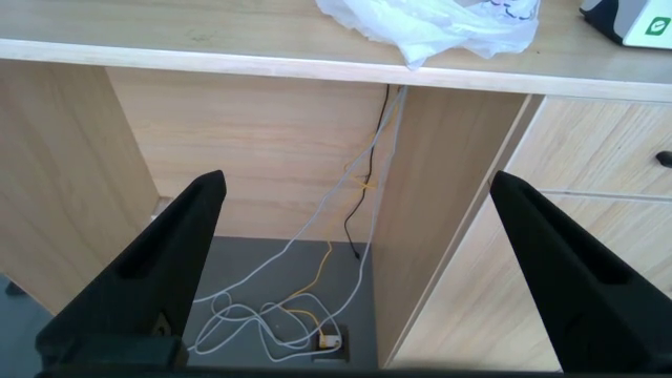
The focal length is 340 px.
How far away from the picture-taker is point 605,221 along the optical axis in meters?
0.50

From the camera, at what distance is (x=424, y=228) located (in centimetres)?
70.0

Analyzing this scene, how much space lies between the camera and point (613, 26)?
40.7 cm

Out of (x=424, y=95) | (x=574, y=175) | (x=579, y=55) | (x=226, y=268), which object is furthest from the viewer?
(x=226, y=268)

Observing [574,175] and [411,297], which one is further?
[411,297]

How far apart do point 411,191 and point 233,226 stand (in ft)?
2.50

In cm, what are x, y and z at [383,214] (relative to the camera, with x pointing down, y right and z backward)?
(6.6, 15.0, -110.8)

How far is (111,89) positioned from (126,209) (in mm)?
333

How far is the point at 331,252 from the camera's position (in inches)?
51.98

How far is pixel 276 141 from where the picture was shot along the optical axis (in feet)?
3.37

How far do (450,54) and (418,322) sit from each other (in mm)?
579

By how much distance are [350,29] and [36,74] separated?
2.227ft

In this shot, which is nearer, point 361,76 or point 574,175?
point 361,76

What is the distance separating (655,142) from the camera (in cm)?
39.6

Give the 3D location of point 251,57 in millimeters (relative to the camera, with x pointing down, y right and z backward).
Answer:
(-126, -78, -320)

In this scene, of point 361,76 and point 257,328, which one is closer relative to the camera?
point 361,76

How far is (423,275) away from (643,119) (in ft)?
1.41

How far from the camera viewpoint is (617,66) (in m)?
0.36

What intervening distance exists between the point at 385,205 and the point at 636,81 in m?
0.76

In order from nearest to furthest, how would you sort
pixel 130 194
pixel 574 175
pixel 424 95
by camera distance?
pixel 574 175, pixel 424 95, pixel 130 194

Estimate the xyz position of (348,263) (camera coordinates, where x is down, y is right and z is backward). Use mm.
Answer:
(257, 44, -1295)

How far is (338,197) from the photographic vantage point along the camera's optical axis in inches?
46.63

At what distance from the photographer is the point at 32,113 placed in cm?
67.9
